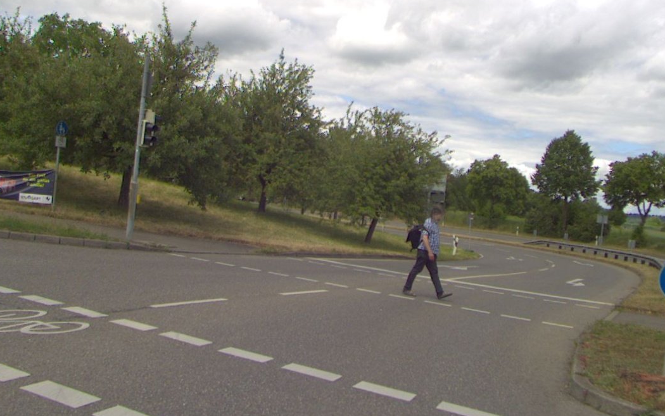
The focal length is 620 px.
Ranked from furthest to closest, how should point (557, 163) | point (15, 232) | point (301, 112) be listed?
point (557, 163)
point (301, 112)
point (15, 232)

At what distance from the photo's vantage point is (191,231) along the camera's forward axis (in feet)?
65.3

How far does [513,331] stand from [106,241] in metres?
9.05

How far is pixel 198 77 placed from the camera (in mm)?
21132

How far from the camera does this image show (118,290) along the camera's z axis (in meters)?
8.62

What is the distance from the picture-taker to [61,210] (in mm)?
18367

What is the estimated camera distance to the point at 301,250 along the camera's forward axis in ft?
64.1

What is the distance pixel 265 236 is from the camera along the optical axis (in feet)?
73.5

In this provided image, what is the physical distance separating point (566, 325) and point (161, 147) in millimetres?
12430

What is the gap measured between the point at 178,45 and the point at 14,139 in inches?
244

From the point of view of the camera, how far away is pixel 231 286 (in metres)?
10.5

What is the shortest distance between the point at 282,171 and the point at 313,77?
6.13 meters

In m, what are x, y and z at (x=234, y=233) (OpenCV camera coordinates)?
(-3.42, 0.84, 21.58)

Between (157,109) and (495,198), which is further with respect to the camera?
(495,198)

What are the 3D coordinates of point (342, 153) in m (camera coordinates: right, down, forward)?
(0.38, -2.24, 26.49)

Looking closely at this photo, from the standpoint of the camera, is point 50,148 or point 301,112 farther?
point 301,112

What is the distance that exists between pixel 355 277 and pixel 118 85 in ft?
30.6

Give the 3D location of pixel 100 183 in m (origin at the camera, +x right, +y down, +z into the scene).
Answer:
(-10.91, -1.09, 28.80)

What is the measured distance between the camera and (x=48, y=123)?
712 inches

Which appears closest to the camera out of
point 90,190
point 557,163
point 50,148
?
point 50,148

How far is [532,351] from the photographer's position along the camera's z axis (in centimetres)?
816

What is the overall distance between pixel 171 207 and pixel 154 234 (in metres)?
8.08

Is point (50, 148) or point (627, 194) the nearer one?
point (50, 148)
